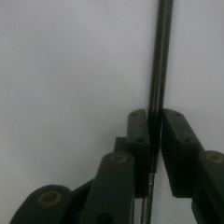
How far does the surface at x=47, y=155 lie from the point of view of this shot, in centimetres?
12.5
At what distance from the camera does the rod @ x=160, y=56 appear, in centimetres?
10.5
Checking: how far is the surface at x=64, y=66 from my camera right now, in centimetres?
11.8
